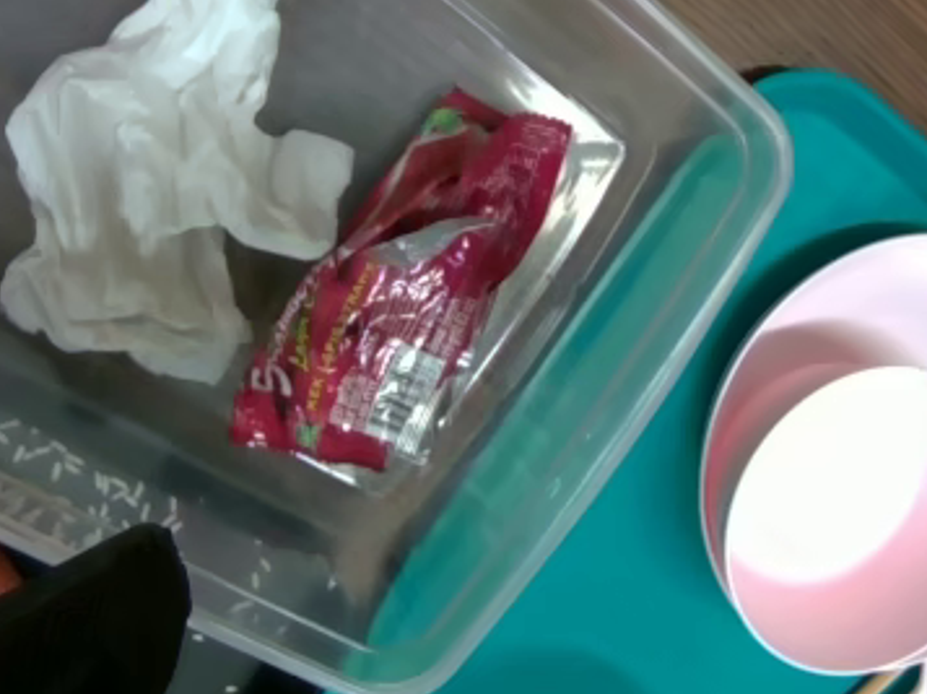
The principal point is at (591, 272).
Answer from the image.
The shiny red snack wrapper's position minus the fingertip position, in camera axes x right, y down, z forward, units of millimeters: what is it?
(-68, -7, 160)

